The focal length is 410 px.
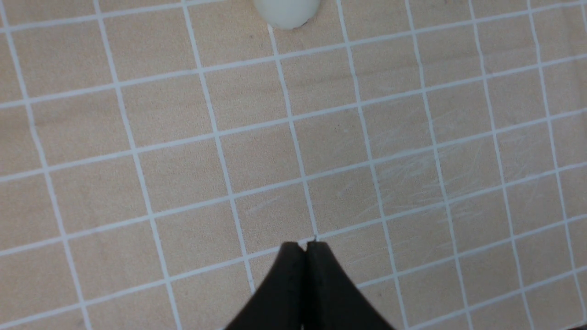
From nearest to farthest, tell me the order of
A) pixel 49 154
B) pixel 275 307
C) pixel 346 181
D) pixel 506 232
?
1. pixel 275 307
2. pixel 49 154
3. pixel 346 181
4. pixel 506 232

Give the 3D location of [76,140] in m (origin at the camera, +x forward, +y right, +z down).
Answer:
(0.232, -0.122, -0.017)

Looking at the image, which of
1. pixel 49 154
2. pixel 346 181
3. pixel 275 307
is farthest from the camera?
pixel 346 181

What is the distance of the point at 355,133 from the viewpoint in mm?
271

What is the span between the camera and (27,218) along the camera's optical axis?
0.228 m

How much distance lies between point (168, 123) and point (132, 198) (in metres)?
0.048

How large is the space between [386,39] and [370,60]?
1.8 centimetres

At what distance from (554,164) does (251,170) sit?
0.735 ft

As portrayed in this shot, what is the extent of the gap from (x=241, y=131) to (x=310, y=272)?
169mm

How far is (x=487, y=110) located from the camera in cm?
29.3

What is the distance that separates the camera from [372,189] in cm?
27.5

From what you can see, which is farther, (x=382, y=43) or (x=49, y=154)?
(x=382, y=43)

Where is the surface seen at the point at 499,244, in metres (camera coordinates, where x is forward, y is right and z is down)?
(0.299, 0.146, 0.053)

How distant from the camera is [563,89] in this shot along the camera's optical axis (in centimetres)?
30.7

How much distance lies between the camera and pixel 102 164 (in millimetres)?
236

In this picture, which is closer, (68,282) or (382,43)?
(68,282)

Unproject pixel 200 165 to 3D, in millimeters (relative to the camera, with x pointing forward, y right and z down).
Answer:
(248, -57, -3)

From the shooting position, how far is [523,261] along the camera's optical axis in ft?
1.000

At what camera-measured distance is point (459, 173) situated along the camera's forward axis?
28.9cm

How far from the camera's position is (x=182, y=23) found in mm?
243

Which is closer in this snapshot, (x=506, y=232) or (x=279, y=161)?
(x=279, y=161)

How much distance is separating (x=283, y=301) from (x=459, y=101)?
24.5 cm

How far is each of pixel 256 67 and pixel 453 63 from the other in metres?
0.136
